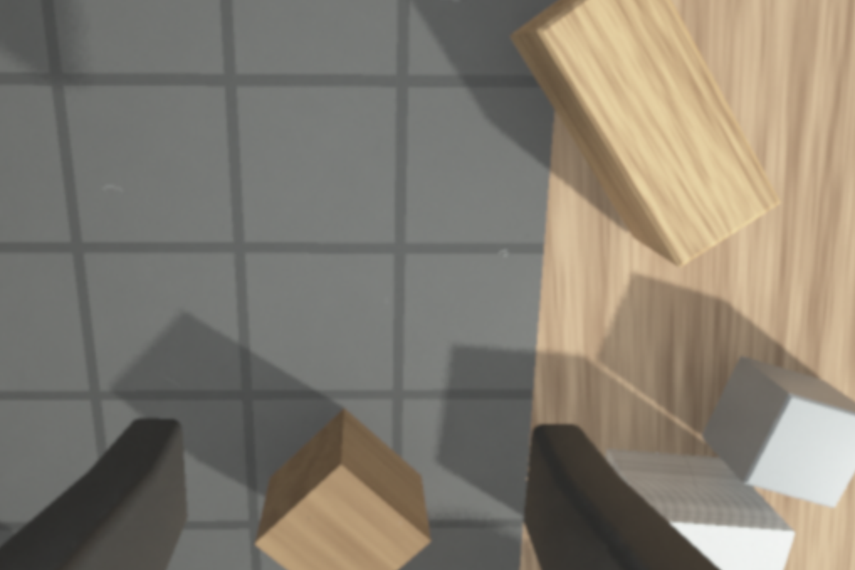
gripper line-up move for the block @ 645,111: 63 mm right, 62 mm up
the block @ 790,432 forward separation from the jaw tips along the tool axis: 52 mm
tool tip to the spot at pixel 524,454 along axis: 79 mm
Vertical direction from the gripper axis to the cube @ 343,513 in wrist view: down
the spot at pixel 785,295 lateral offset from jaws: 121 mm right
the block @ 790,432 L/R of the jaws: right
